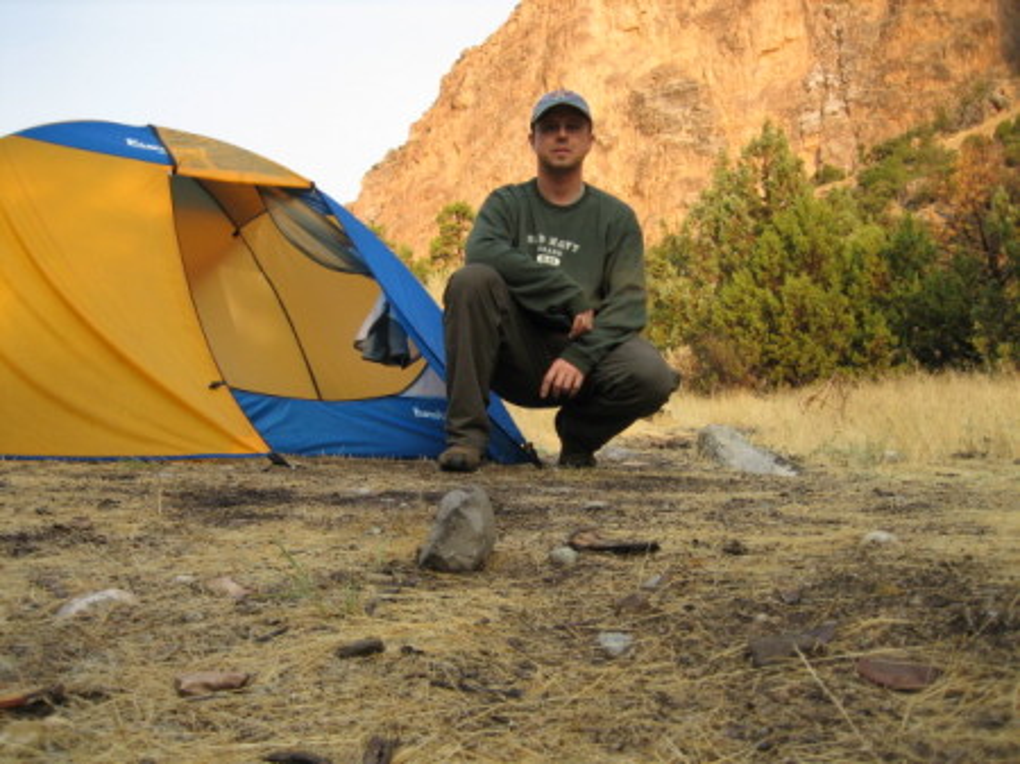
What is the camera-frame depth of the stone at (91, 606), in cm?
159.3
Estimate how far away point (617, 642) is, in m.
1.370
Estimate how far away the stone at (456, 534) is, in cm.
183.3
